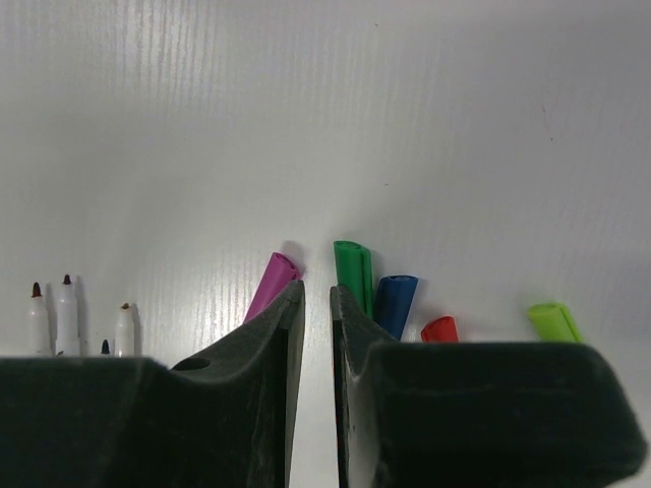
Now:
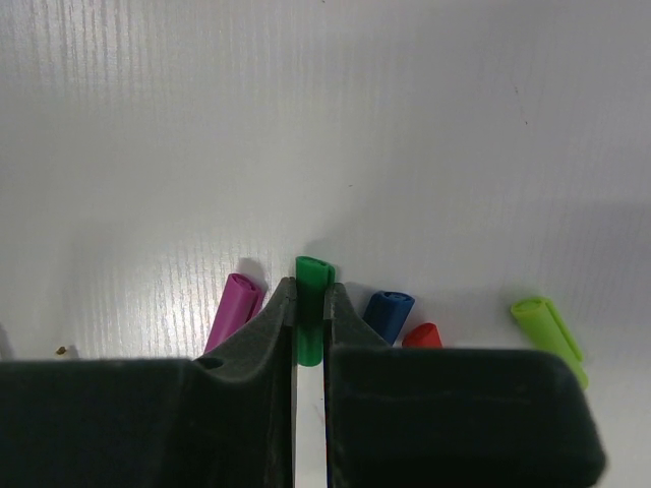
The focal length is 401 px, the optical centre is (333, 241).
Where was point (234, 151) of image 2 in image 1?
[289, 147]
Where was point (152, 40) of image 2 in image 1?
[231, 50]
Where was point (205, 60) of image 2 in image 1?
[273, 69]
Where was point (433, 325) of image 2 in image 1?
[451, 319]
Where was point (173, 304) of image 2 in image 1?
[222, 275]
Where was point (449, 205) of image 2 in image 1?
[474, 208]
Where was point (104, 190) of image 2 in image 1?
[177, 172]
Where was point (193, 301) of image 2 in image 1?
[240, 274]
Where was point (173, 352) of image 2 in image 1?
[216, 320]
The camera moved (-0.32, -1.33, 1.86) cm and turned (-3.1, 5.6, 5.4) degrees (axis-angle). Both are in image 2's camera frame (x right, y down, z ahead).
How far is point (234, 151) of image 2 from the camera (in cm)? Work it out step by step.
Match in image 1: (289, 147)
Lens distortion: small
Corrected for the turn = (289, 147) rotated by (3.1, -5.6, -5.4) degrees = (238, 129)
Parallax in y = 129 - 151 = -22 px
Pixels from centre = 129 - 241 = -112 px
Depth = (focal length · move down - pixels from centre · move ahead) / parallax = (401 · (-1.33) - (-112) · 1.86) / (-22) = (-533.33 - (-208.32)) / (-22) = -325.01 / (-22) = 14.8 cm
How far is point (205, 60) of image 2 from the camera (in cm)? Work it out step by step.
Match in image 1: (273, 69)
Lens distortion: small
Corrected for the turn = (273, 69) rotated by (3.1, -5.6, -5.4) degrees = (212, 47)
Parallax in y = 47 - 60 = -13 px
Pixels from centre = 47 - 241 = -194 px
Depth = (focal length · move down - pixels from centre · move ahead) / parallax = (401 · (-1.33) - (-194) · 1.86) / (-13) = (-533.33 - (-360.84)) / (-13) = -172.49 / (-13) = 13.3 cm
